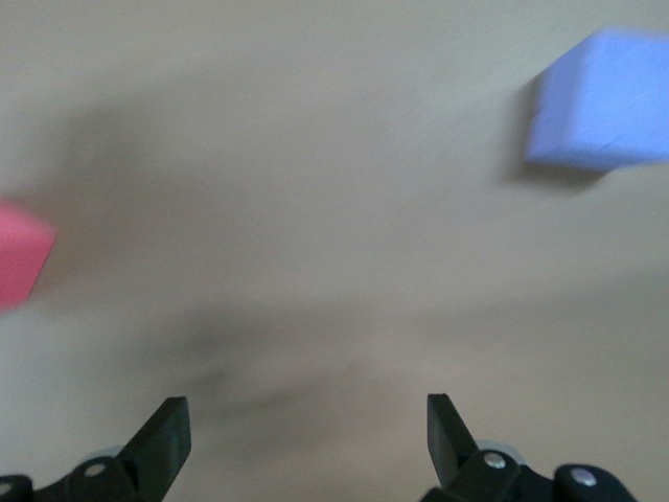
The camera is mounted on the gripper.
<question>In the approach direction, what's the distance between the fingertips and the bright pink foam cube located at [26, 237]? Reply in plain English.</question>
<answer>Along the tool axis, the bright pink foam cube located at [26, 237] sits beyond the tool tip by 123 mm.</answer>
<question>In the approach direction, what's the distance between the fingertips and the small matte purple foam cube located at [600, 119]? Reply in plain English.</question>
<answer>Along the tool axis, the small matte purple foam cube located at [600, 119] sits beyond the tool tip by 62 mm.</answer>
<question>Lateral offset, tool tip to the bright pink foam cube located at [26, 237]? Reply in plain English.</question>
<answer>Centering the tool tip on the bright pink foam cube located at [26, 237] calls for a sideways translation of 203 mm to the left.</answer>
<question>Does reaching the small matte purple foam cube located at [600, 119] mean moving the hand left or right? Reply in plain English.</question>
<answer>The small matte purple foam cube located at [600, 119] lies to the gripper's right.</answer>
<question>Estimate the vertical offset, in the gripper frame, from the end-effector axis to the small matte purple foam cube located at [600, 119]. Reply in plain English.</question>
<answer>The TCP, moving up or down in the gripper frame to center on the small matte purple foam cube located at [600, 119], needs to go 124 mm up.</answer>
